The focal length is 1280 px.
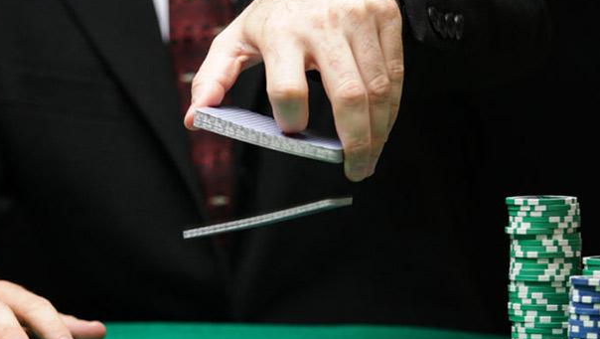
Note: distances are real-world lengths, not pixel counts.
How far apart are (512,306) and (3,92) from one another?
2.20 metres

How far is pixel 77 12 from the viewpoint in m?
4.06

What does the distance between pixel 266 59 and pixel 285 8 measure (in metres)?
0.11

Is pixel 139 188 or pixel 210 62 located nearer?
pixel 210 62

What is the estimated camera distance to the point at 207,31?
401 centimetres

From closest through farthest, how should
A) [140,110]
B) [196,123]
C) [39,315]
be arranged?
[196,123]
[39,315]
[140,110]

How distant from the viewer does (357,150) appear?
93.6 inches

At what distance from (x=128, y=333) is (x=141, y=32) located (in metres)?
1.14

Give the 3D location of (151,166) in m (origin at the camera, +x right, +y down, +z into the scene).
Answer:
(-0.47, -0.01, 4.05)

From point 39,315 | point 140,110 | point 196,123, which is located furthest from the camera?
point 140,110

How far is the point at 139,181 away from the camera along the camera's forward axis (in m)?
4.07

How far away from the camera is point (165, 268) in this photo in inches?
160

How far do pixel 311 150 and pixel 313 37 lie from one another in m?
0.23

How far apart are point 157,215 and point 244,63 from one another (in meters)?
1.65

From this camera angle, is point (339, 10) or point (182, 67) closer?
point (339, 10)

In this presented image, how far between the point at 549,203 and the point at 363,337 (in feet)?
2.50

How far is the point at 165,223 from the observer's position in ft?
13.3

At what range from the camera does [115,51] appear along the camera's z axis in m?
4.01

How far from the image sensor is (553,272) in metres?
2.47

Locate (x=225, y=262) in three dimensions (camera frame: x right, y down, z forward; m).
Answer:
(-0.23, 0.29, 3.98)

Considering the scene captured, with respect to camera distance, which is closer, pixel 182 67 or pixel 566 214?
pixel 566 214

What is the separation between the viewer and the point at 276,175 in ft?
13.0

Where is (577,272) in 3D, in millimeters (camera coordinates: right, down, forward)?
(538, 201, 2505)
